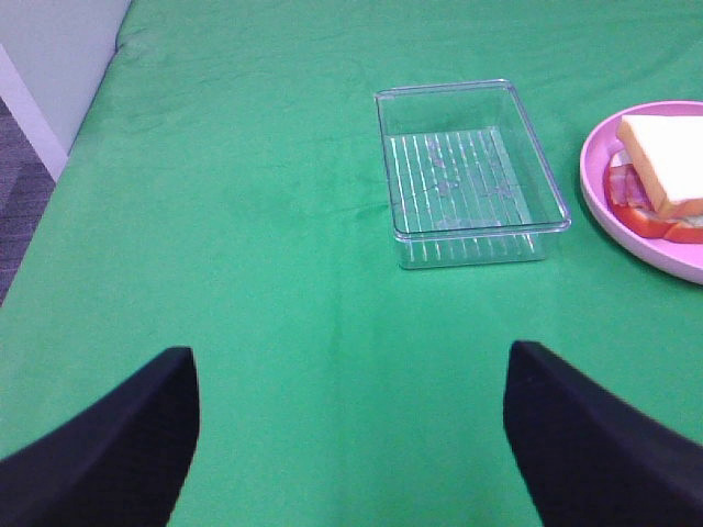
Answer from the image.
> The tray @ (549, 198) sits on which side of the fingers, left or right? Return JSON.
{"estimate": "right"}
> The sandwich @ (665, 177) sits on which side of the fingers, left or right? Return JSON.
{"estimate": "right"}
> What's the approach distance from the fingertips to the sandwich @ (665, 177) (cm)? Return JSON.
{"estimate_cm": 30.7}
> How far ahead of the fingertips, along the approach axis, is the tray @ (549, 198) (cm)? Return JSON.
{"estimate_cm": 31.6}
